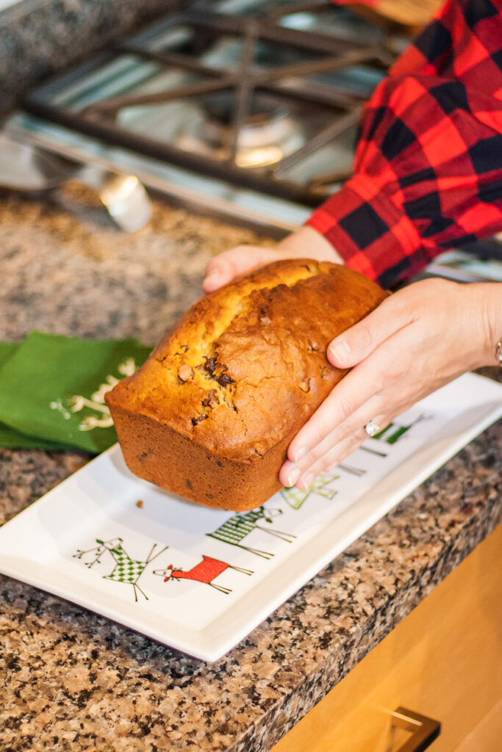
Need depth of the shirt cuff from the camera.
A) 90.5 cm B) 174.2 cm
A) 90.5 cm
